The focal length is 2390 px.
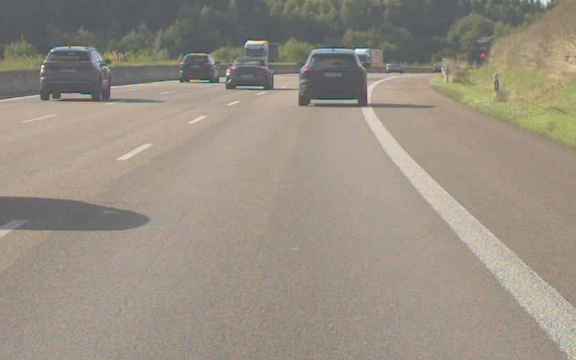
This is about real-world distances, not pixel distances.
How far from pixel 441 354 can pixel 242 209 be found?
34.9 ft

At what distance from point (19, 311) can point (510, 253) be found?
204 inches

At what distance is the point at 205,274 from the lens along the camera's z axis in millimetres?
16321

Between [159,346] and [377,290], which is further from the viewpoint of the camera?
[377,290]

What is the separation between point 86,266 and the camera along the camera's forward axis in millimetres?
16827

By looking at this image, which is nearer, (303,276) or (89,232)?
(303,276)

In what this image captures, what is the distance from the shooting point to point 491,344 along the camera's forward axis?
12.5 metres

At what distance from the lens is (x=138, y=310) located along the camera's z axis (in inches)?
553

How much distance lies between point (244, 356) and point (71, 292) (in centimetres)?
332

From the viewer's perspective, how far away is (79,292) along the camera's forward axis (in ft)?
49.2

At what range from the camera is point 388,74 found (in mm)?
65499

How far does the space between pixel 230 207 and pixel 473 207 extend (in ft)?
7.71

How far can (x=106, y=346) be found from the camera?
40.2 ft

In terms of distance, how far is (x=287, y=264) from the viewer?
1702cm

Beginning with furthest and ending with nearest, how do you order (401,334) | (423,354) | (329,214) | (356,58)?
1. (356,58)
2. (329,214)
3. (401,334)
4. (423,354)

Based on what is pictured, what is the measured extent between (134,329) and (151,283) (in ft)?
8.68

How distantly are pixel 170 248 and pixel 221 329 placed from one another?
5208 mm

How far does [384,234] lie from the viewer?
64.7 feet

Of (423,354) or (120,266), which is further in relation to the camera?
(120,266)

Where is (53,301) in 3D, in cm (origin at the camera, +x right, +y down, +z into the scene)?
(-142, 73, 1450)

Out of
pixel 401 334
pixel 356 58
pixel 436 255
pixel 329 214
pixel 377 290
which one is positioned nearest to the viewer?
pixel 401 334

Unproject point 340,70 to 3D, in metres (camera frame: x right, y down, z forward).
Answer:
(1.45, -2.98, 65.37)

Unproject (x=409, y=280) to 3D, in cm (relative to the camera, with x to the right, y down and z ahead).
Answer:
(80, 66, 1586)
